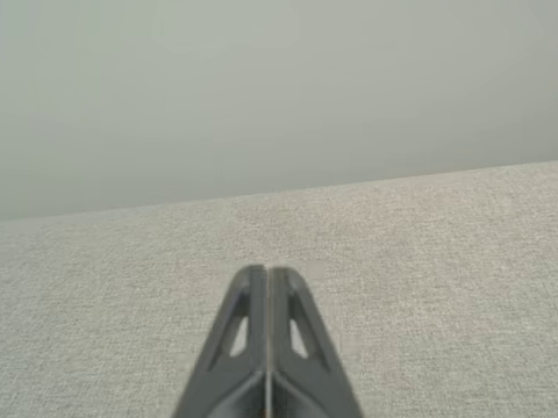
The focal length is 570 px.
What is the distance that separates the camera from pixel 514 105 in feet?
2.009

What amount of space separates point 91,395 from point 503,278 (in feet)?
0.749

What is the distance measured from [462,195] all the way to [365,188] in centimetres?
7.4

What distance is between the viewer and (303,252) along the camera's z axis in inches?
14.59

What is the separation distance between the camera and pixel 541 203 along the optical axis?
396 mm

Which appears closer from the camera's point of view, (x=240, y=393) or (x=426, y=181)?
(x=240, y=393)

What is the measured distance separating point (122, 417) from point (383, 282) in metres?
0.159

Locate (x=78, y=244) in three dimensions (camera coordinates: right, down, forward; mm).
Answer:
(-152, 27, 427)

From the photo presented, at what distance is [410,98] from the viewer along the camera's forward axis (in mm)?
624

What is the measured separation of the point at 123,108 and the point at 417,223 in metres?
0.417

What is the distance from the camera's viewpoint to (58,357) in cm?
30.5

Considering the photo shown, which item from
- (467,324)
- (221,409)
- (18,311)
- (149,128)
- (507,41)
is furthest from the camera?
(149,128)

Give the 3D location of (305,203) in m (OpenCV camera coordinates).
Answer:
(0.020, -0.003, 0.445)

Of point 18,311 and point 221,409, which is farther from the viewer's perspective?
point 18,311

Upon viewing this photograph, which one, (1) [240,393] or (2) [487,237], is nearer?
(1) [240,393]

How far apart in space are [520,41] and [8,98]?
57.8 cm

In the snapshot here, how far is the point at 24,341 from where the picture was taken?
0.321 metres

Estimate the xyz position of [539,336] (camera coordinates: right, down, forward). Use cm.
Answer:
(12.5, 6.1, 27.8)

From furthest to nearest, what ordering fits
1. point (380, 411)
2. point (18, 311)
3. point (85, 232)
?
point (85, 232), point (18, 311), point (380, 411)

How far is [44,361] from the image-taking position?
0.303m

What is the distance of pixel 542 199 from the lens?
0.402 metres

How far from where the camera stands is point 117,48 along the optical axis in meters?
0.636

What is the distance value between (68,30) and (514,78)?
0.481 meters
